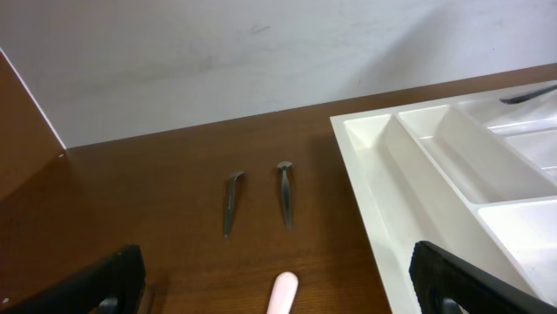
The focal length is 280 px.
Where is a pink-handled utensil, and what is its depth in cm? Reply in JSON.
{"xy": [285, 287], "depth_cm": 25.6}
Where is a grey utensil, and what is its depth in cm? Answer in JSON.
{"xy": [285, 165], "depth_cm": 43.1}
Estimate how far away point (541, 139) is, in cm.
36.5
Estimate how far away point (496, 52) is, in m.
0.557
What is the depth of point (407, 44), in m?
0.550
